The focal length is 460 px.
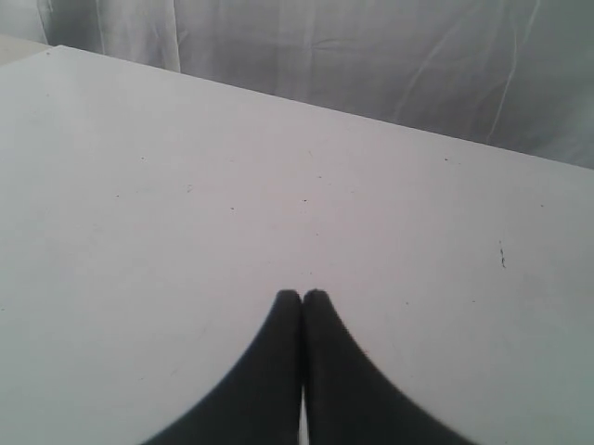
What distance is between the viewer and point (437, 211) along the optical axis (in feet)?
1.663

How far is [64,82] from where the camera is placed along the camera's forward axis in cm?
68.2

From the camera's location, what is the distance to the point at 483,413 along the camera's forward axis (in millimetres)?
312

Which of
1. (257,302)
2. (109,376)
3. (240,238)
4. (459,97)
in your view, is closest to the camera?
(109,376)

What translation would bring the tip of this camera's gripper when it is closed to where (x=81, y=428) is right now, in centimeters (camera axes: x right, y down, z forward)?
(-13.0, 10.4, 15.6)

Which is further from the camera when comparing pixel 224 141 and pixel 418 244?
pixel 224 141

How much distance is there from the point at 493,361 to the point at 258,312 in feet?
0.599

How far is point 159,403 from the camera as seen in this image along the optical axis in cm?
29.4

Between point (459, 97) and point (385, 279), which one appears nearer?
point (385, 279)

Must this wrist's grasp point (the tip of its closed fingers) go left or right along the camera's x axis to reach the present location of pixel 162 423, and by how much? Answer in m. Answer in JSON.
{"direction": "left", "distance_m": 0.084}

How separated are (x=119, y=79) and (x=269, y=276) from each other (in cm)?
47.9

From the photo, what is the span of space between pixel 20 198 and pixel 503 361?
45.1cm

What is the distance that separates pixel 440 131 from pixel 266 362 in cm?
74.9

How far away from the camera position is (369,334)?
35.6 cm

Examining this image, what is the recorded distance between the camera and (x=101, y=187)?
0.476 metres

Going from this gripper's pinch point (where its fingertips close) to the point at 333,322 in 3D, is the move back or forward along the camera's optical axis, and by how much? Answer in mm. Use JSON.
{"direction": "back", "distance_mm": 22}

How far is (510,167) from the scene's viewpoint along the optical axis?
0.611m

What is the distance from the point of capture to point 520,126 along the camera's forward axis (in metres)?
0.731

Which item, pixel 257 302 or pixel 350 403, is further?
pixel 257 302

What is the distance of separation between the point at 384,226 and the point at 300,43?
414 millimetres

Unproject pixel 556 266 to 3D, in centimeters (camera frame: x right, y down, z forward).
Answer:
(25.4, 6.3, 45.1)

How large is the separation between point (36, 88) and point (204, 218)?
383 mm

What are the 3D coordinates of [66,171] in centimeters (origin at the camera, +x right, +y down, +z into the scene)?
(-24.5, -3.2, 49.2)

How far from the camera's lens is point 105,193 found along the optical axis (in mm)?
468

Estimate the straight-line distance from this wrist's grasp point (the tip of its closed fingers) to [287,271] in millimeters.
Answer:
286

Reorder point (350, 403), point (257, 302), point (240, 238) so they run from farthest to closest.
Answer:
point (240, 238), point (257, 302), point (350, 403)

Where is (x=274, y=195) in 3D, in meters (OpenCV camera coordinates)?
(-0.024, -0.007, 0.500)
